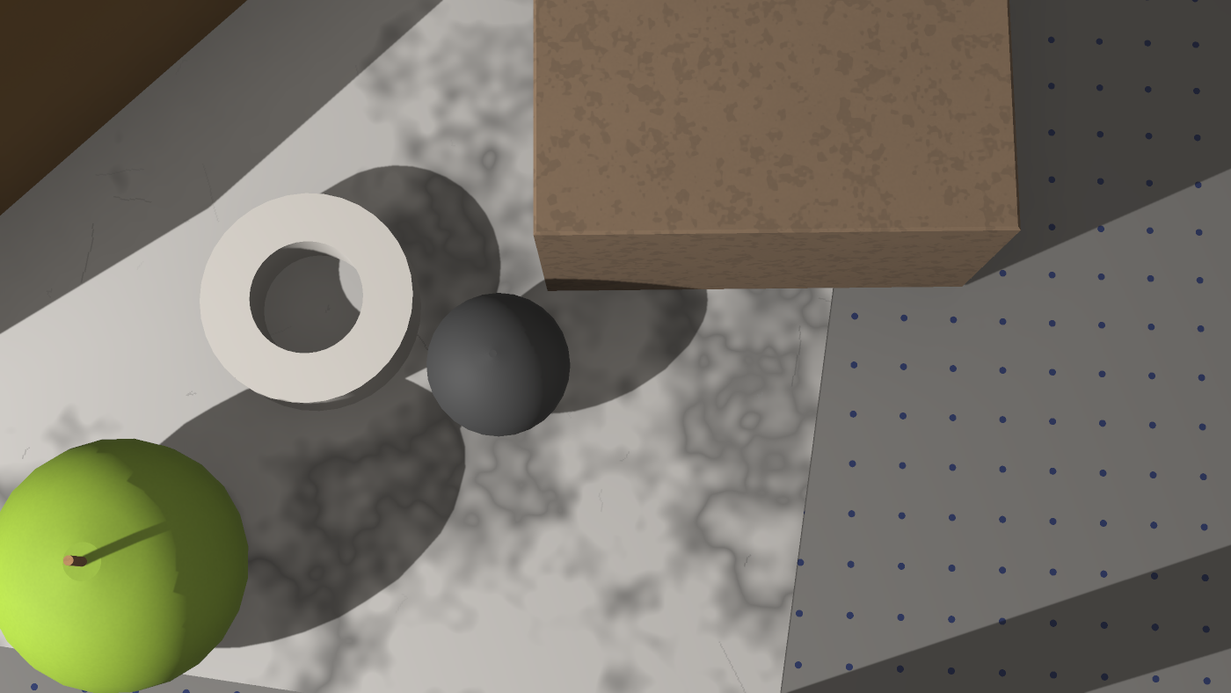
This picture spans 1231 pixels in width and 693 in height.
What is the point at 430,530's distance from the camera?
0.471 m

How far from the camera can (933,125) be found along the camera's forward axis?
0.412 meters

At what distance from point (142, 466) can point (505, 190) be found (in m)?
0.134

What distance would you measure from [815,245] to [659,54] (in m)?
0.063

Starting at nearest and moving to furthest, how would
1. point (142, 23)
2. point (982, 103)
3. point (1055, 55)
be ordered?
point (982, 103) → point (142, 23) → point (1055, 55)

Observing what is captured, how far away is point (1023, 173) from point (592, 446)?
0.494 feet

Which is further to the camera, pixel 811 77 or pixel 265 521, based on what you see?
pixel 265 521

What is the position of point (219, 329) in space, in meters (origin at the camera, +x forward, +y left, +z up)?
(0.461, 0.111, 0.005)

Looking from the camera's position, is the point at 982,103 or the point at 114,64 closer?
the point at 982,103

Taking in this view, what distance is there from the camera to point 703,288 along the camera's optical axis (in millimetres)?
480

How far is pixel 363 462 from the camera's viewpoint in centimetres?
47.4

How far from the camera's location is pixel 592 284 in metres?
0.472

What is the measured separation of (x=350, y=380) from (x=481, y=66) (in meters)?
0.105

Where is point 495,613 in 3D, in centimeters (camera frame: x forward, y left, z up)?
(46.7, 3.4, -7.6)

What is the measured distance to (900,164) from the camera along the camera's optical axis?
1.347ft

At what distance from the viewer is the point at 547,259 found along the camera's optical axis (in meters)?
0.438

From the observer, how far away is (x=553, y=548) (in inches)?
18.51
